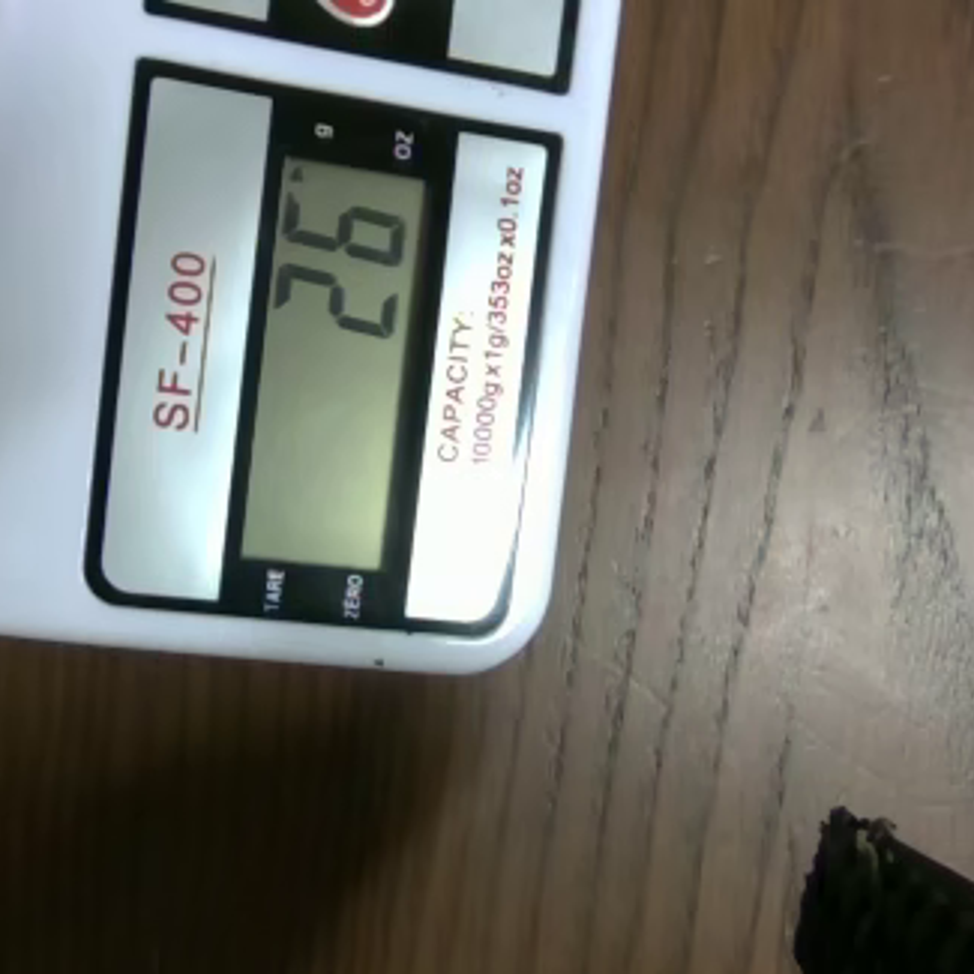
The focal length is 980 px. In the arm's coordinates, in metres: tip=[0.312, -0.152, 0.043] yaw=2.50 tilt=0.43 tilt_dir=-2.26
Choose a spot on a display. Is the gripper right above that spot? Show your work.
Display: pixel (346, 250)
Going straight down, the gripper lands at: (343, 754)
Error right in the image ≈ -0.001 m
Error up in the image ≈ 0.070 m
Image right, in the arm's axes = (cos(yaw), sin(yaw)) = (cos(2.50), sin(2.50)) = (-0.801, 0.598)
Image up, in the arm's axes = (-sin(yaw), cos(yaw)) = (-0.598, -0.801)
Move = error right × image right + error up × image up = -0.001 × (-0.801, 0.598) + 0.070 × (-0.598, -0.801) = (-0.041, -0.057) m
Goal = tip + move = (0.312, -0.152) + (-0.041, -0.057) = (0.271, -0.209) m
Length of the move = √((-0.041)² + (-0.057)²) = 0.070 m
Lined up (within 0.02 m)? 0.070 ≥ 0.02, so no
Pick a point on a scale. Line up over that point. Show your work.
Scale: pixel (181, 433)
Going straight down, the gripper lands at: (343, 754)
Error right in the image ≈ -0.022 m
Error up in the image ≈ 0.046 m
Image right, in the arm's axes = (cos(yaw), sin(yaw)) = (cos(2.50), sin(2.50)) = (-0.801, 0.598)
Image up, in the arm's axes = (-sin(yaw), cos(yaw)) = (-0.598, -0.801)
Move = error right × image right + error up × image up = -0.022 × (-0.801, 0.598) + 0.046 × (-0.598, -0.801) = (-0.010, -0.050) m
Goal = tip + move = (0.312, -0.152) + (-0.010, -0.050) = (0.302, -0.202) m
Length of the move = √((-0.010)² + (-0.050)²) = 0.051 m
Lined up before moving (within 0.02 m)? 0.051 ≥ 0.02, so no
